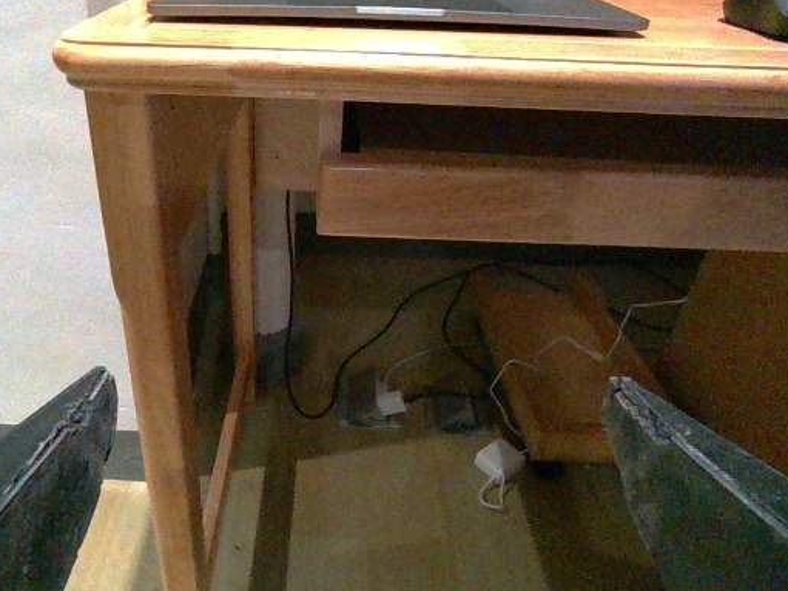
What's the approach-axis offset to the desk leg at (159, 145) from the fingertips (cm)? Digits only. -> 27.7
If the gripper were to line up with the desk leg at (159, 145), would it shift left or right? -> left
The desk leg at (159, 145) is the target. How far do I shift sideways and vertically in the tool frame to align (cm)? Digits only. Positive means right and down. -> [-9.5, 5.2]
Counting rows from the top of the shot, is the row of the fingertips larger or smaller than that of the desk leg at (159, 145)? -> larger
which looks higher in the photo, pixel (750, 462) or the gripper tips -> the gripper tips
